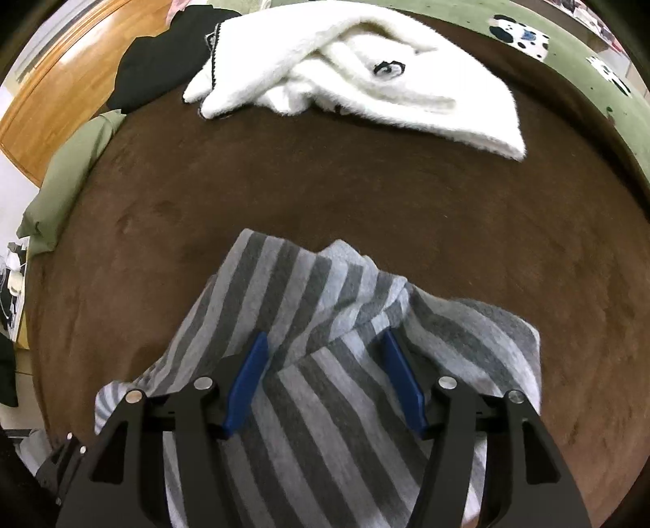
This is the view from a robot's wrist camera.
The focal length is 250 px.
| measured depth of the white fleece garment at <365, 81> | 18.2 centimeters |
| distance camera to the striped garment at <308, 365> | 11.8 centimeters |
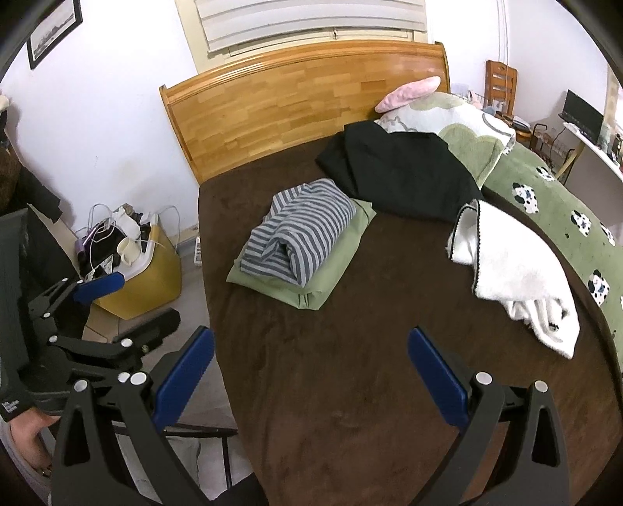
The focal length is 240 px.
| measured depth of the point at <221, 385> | 85.4 centimeters |
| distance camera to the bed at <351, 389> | 42.0 centimeters |
